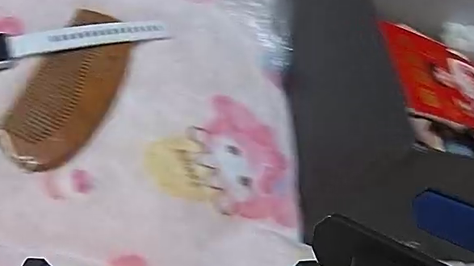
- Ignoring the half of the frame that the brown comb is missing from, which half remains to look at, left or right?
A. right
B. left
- B
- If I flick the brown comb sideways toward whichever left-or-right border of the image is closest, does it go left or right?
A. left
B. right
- A
